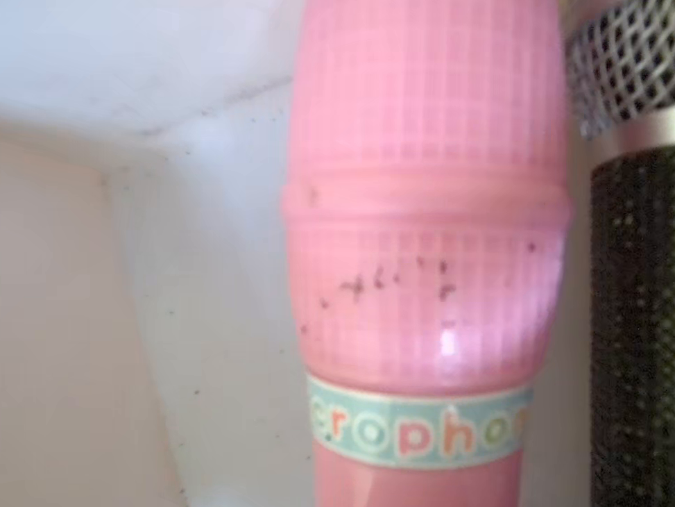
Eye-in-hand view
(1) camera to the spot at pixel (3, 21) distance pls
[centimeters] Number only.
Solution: 7.1
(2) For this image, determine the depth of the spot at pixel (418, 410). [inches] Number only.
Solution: 2.4
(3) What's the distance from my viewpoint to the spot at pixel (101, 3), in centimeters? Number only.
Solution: 7.3
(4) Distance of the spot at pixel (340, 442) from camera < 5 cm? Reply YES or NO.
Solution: NO
